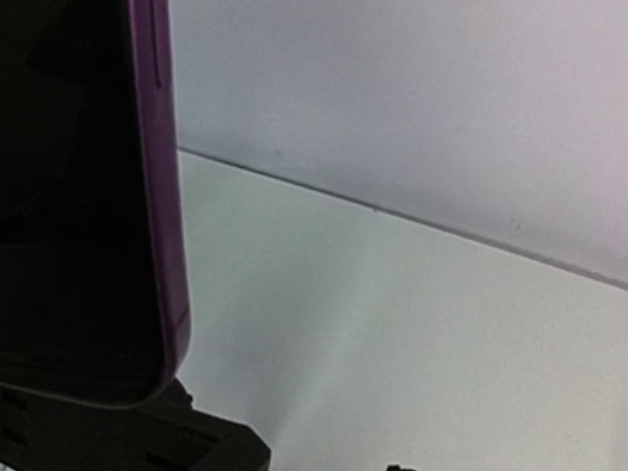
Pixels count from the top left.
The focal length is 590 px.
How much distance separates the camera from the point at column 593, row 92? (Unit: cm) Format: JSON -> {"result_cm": 39.7}
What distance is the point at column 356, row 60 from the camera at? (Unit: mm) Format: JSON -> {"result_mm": 459}
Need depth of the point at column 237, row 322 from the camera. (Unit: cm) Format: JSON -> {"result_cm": 40.3}
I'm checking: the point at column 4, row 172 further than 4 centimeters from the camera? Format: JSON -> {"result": true}
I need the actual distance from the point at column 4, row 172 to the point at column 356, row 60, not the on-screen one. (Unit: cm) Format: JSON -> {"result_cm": 42.9}
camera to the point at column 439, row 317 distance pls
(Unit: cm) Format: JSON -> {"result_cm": 41.8}
